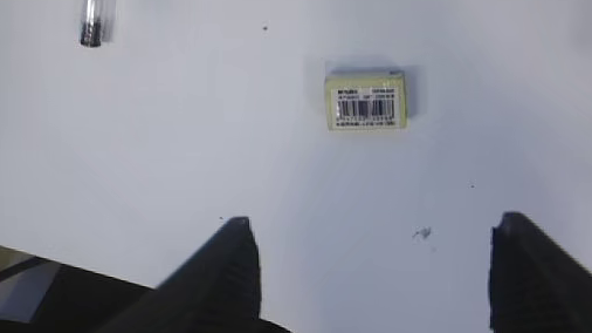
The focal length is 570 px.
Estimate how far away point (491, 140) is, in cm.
24.2
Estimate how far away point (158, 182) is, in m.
0.265
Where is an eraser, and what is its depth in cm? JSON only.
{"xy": [367, 102], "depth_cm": 22.9}
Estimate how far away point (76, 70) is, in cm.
24.9
